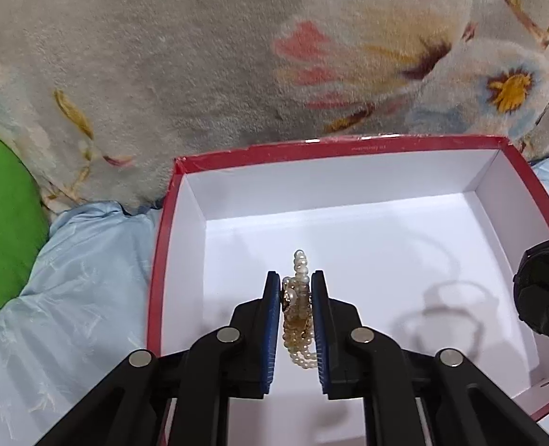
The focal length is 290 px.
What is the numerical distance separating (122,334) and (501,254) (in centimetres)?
40.1

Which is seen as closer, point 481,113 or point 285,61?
point 285,61

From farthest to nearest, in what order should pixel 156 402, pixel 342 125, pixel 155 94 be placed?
pixel 342 125 → pixel 155 94 → pixel 156 402

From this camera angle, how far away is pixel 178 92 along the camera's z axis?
0.239 m

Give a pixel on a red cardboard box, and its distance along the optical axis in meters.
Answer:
[526,180], 0.201 meters

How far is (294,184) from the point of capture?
0.259 meters

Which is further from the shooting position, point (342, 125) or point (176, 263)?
point (342, 125)

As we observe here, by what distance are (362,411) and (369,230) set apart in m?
0.170

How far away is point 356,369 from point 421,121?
293 millimetres

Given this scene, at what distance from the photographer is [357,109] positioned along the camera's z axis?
263mm

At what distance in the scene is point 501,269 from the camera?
0.235 m

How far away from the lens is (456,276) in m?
0.239

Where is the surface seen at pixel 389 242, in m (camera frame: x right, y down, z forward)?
(0.111, 0.020, 0.268)

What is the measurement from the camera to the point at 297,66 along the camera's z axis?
0.220 metres

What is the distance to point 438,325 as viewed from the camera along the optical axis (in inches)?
8.52

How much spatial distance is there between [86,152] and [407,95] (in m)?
0.359

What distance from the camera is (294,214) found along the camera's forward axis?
11.50 inches

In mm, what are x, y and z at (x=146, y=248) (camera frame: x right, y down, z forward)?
(-142, 30, 300)
